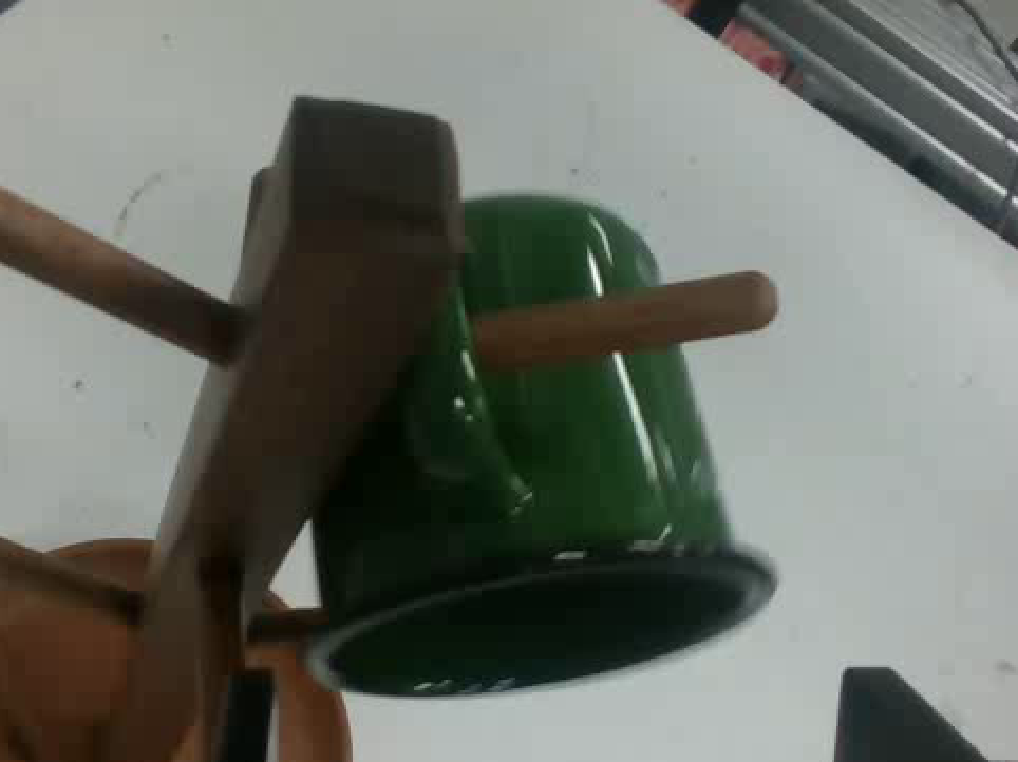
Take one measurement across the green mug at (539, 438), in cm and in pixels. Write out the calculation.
Real size ≈ 7.1 cm
Edges: (313, 524), (689, 382)
Apparent size = √((689 − 313)² + (524 − 382)²) = 402 px
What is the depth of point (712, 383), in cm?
58.1
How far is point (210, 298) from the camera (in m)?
0.19
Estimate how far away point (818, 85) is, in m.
0.87
